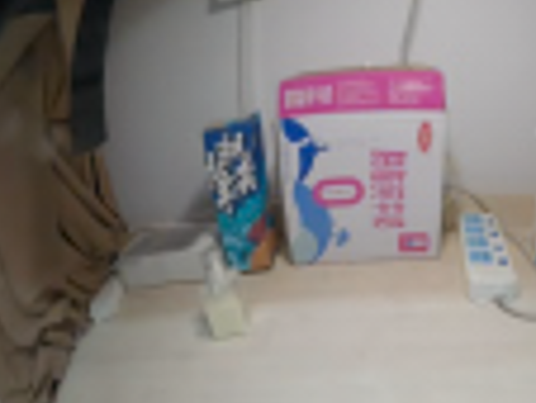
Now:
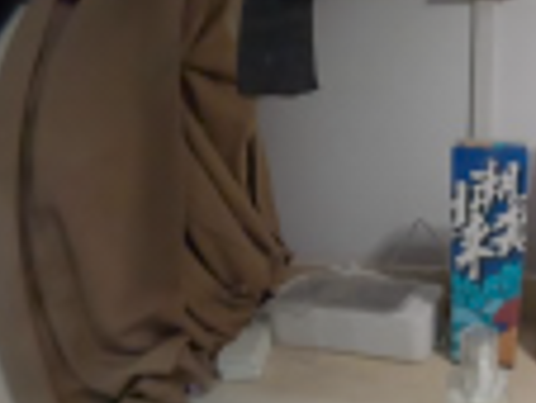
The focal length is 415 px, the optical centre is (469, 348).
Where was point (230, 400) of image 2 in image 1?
[99, 333]
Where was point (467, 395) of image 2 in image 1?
[210, 289]
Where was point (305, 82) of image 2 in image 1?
[100, 138]
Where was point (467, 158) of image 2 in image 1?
[211, 136]
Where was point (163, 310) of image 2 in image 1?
[53, 281]
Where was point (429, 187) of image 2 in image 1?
hidden
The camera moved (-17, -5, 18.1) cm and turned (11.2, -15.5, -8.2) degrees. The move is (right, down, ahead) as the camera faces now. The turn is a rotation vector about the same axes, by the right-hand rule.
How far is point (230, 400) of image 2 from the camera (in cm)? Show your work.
Same point in image 1: (99, 333)
Lens distortion: too large to triangulate
Depth ≈ 38.6 cm
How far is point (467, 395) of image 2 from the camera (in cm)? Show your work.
Same point in image 1: (210, 289)
Lens distortion: too large to triangulate
Depth ≈ 29.6 cm
